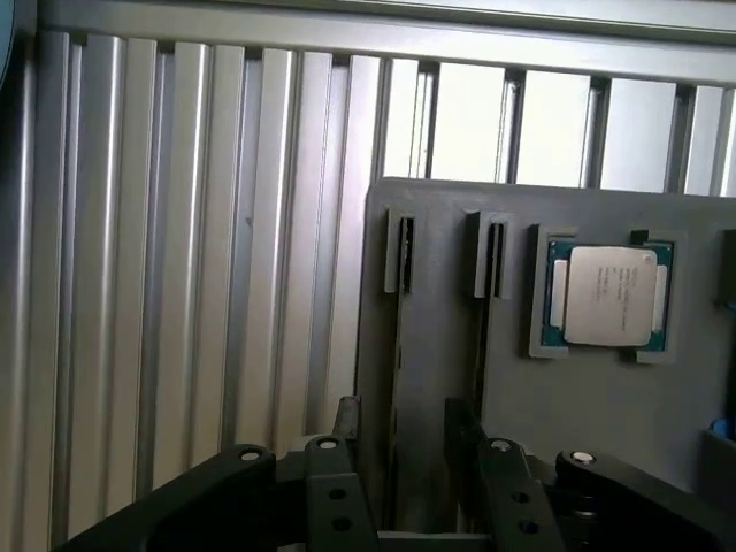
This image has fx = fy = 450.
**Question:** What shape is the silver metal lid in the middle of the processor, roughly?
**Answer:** Roughly square with rounded corners

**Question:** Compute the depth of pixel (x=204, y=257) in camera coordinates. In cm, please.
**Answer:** Approximately 21.2 centimetres.

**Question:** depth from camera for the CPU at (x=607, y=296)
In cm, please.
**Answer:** 19.1 centimetres or so.

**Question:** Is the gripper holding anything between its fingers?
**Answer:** No, it looks open and empty

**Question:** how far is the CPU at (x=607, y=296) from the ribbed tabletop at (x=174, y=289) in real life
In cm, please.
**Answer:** Approximately 19.4 centimetres.

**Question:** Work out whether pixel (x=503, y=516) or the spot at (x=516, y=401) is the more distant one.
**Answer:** I'd go with the spot at (x=516, y=401).

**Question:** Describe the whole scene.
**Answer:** A dark robot gripper reaches in from the bottom of the view, over a grey fixture lying on a ribbed metal surface. The fixture has long narrow slots with thin dark parts in them, and a computer processor sits in a holder on the right. Small bits of blue are visible at the edges of the picture.

